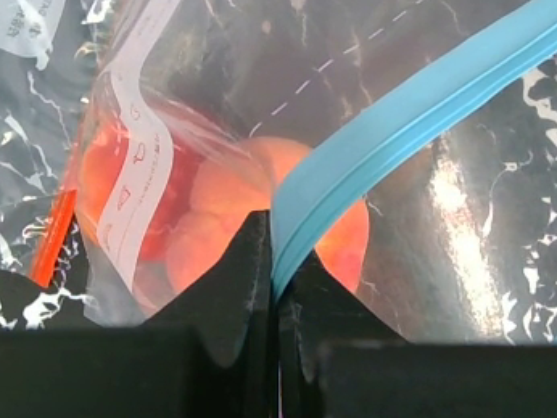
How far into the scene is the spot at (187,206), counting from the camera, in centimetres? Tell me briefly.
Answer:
I'd estimate 24.9 cm.
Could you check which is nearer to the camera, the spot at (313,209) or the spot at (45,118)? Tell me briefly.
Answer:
The closer one is the spot at (313,209).
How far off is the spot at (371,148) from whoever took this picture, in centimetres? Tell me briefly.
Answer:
It's about 10.5 cm away.
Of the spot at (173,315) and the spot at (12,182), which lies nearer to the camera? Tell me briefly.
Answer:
The spot at (173,315) is nearer.
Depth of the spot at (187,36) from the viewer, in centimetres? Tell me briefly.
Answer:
32.1 cm or so.
